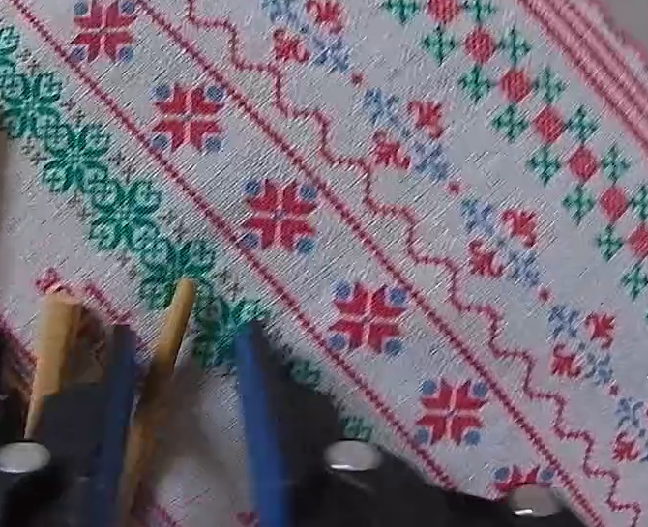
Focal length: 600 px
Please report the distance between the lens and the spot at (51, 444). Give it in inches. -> 3.2 in.
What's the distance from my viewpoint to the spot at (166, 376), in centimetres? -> 12.4 cm.
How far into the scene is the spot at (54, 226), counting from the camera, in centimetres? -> 12.2 cm.
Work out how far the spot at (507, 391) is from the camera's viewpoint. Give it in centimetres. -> 12.4 cm.
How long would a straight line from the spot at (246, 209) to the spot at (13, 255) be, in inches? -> 2.2 in.
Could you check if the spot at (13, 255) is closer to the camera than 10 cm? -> No.
